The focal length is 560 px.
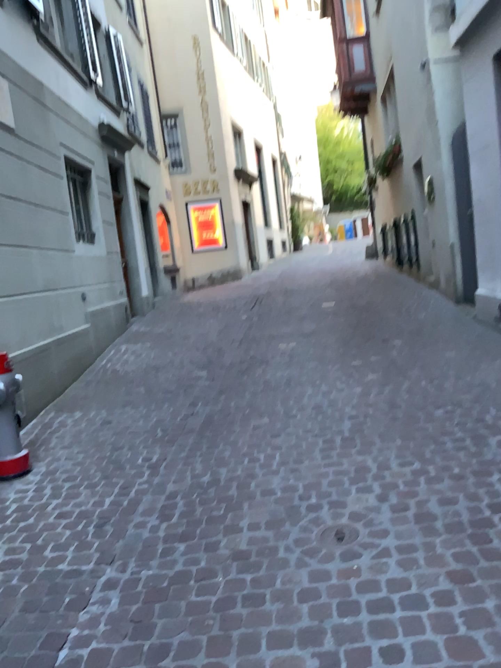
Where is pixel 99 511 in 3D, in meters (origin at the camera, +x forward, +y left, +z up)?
(2.79, 0.75, -0.93)

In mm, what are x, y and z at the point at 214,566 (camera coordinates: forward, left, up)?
(2193, 139, -946)

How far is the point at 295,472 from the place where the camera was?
284cm

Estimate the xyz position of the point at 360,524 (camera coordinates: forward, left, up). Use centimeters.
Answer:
(228, -45, -81)

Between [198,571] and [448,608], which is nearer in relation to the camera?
[448,608]

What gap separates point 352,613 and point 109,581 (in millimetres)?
987

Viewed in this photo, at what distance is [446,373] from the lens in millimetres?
3906

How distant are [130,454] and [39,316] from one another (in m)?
2.08

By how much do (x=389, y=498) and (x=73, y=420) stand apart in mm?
2600

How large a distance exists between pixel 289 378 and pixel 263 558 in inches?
92.2

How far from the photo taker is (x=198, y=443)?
11.4 ft

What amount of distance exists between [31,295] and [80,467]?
6.81 ft

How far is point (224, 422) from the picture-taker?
147 inches

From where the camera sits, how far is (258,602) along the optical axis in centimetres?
194

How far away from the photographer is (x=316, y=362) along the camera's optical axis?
473cm

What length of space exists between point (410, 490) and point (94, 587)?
4.54ft

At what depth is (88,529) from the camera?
263 centimetres

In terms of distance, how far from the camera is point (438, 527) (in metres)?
2.16

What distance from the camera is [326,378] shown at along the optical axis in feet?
14.0
